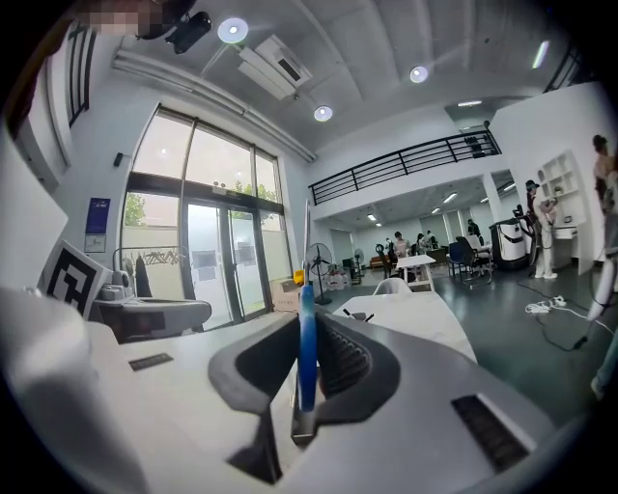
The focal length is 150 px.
Input: From where the camera is, is point (294, 145) the more distant one compared to point (220, 197)?
[A] No
[B] Yes
Output: [B]
Input: Is point (234, 270) at less than 6 m from the camera?
[A] No
[B] Yes
Output: [B]
Input: Work out how far point (375, 132) is from the camera's viewpoint.
[A] 0.97 m
[B] 1.85 m
[C] 3.53 m
[D] 0.51 m
Output: [C]
Input: Please tell me whether point (443, 232) or point (240, 123) is farther from the camera.
[A] point (240, 123)
[B] point (443, 232)
Output: [B]
Input: Guess how far point (415, 220) is from the lens.
[A] 5.71 m
[B] 3.37 m
Output: [A]
Input: Distance of point (443, 232) relative to point (294, 145)?
[A] 7.14 m
[B] 14.09 m
[C] 3.61 m
[D] 1.83 m
Output: [A]
